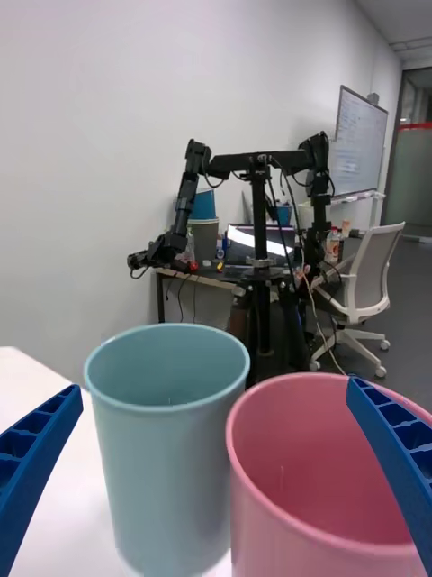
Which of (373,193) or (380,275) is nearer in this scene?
(380,275)

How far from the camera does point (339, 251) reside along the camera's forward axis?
79.85 inches

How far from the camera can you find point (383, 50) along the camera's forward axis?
4.490m

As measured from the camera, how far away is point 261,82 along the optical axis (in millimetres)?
2441

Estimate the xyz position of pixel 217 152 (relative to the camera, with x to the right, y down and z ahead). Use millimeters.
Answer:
(31, -863, 2199)

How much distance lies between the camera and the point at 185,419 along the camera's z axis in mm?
290

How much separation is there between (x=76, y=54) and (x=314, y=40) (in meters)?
2.397

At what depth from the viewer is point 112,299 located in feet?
5.807

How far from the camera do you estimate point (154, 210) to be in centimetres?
187.5

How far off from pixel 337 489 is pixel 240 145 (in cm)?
235.9

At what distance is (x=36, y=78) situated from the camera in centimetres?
128.1

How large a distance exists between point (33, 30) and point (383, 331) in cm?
284.7

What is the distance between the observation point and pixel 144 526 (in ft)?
1.116

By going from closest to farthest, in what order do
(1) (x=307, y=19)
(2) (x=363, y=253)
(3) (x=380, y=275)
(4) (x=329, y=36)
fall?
(2) (x=363, y=253) → (3) (x=380, y=275) → (1) (x=307, y=19) → (4) (x=329, y=36)

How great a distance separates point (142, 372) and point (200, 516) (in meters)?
0.165

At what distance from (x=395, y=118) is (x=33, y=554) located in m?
6.993

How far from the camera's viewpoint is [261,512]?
209 millimetres

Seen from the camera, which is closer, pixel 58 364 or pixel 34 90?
pixel 34 90

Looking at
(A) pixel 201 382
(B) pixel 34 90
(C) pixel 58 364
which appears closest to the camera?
(A) pixel 201 382

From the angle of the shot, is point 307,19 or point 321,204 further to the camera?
point 307,19

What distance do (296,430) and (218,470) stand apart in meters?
0.083

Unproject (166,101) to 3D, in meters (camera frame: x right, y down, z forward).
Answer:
(-0.236, -0.969, 1.792)

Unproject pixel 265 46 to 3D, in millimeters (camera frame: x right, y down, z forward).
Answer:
(368, -1679, 2396)
